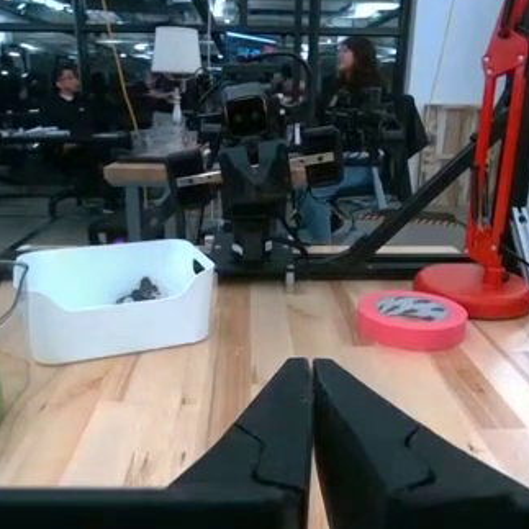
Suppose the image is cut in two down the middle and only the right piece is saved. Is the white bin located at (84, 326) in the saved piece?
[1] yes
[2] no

2

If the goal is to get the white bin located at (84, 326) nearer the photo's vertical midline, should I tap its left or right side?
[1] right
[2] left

2

